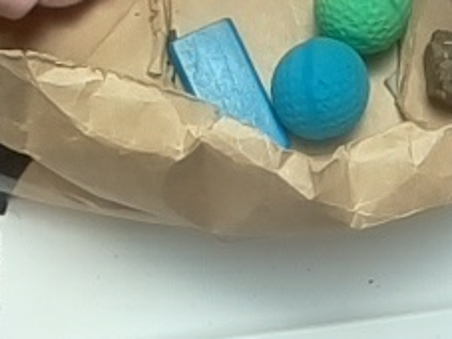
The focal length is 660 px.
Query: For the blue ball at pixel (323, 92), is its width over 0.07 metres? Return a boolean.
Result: False
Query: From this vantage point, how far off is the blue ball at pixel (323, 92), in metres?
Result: 0.268 metres.
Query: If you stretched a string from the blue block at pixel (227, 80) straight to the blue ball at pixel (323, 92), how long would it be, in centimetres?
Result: 4.2 centimetres.
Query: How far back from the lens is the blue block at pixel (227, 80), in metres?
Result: 0.282 metres.
